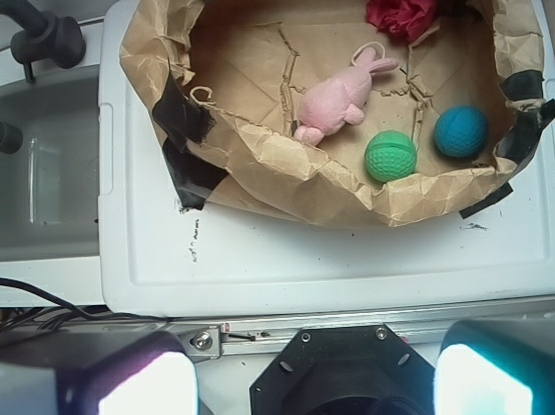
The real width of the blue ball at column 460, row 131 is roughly 0.040 metres.
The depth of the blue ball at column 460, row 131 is 0.250 metres.
